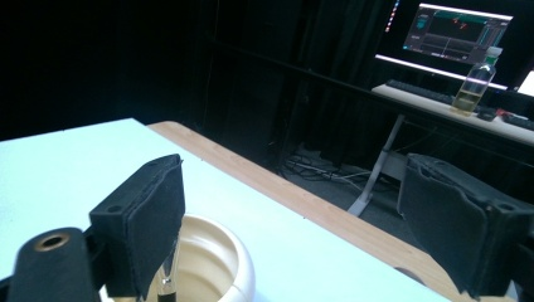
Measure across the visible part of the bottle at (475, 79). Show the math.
Actual span ≈ 6.8 cm
Edge pixels: (469, 75), (486, 85)
Span in the image = √((486 - 469)² + (85 - 75)²) = 20 px
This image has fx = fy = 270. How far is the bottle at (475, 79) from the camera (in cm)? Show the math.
Depth = focal length × actual span / span in the image = 270 × 6.8 / 20 = 91.8 cm
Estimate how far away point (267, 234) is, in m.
0.350
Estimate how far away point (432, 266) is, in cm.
38.9
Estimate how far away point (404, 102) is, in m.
0.987
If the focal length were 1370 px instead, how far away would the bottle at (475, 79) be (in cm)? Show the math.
Depth = focal length × actual span / span in the image = 1370 × 6.8 / 20 = 465.8 cm
